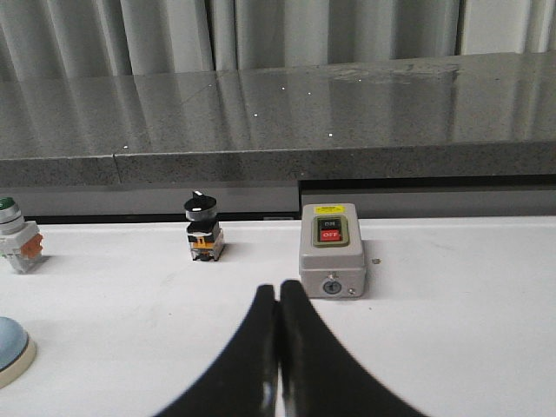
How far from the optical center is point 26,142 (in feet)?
1.959

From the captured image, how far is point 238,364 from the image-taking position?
0.074 meters

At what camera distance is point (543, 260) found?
428 mm

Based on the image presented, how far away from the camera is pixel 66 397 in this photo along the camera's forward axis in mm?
321

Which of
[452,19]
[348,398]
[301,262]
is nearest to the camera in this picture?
[348,398]

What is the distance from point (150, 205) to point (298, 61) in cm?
70.1

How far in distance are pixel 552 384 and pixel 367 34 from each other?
0.961 m

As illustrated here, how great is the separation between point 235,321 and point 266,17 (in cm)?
88.1

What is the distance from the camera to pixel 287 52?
1.117m

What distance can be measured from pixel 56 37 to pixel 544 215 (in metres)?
1.159

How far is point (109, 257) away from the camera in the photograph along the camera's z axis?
493 millimetres

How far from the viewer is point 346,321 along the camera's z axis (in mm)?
369

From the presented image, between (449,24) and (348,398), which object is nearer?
(348,398)

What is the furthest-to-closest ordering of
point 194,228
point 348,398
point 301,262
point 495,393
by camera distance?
point 194,228
point 301,262
point 495,393
point 348,398

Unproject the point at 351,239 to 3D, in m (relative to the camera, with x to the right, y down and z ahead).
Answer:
(0.070, 0.038, 0.392)

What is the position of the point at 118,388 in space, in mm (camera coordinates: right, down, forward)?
(-118, 143, 324)

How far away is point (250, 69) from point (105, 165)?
660 millimetres

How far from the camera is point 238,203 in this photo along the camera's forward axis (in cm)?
54.7

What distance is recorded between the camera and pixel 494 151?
466 millimetres

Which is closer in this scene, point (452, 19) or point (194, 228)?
point (194, 228)

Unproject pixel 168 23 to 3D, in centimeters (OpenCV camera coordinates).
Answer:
(-26.9, -44.0, 108.0)

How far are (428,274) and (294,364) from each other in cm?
37.7

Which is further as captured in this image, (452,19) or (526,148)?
(452,19)
